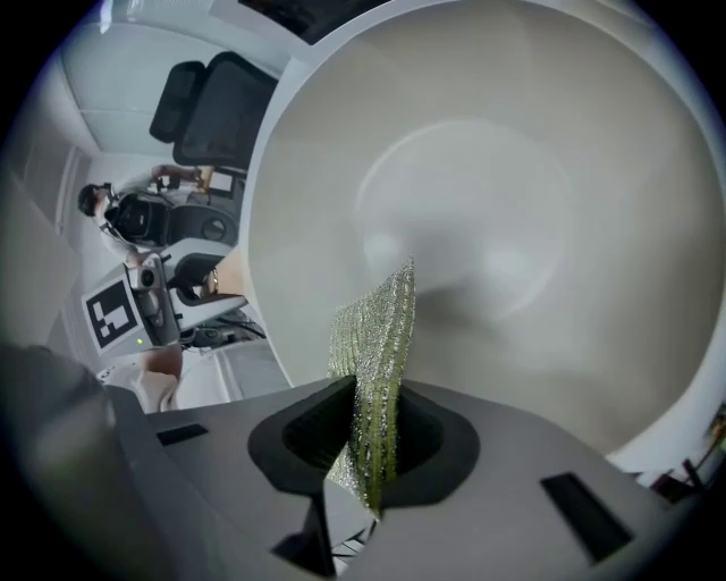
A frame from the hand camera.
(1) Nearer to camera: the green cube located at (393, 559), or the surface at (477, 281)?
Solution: green cube not found
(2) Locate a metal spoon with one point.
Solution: not in the image
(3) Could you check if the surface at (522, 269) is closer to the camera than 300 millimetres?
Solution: yes
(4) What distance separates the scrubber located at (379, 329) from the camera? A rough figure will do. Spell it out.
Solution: ninety-six millimetres
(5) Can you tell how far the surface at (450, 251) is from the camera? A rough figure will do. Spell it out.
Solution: one hundred forty-two millimetres
